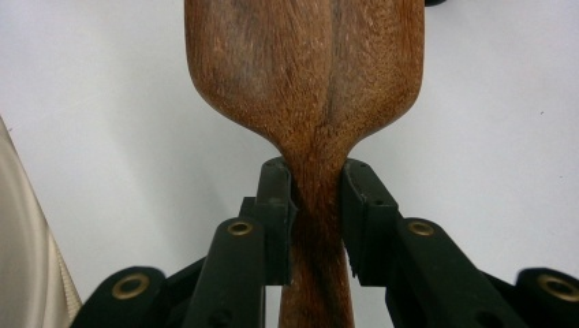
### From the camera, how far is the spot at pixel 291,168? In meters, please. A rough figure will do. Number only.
0.09

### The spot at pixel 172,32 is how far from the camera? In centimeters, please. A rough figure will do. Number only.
21

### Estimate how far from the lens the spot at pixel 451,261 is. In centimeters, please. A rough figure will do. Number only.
6

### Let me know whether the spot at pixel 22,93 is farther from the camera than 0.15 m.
yes

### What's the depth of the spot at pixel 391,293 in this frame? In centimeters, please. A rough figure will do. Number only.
7

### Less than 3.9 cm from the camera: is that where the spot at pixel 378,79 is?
no

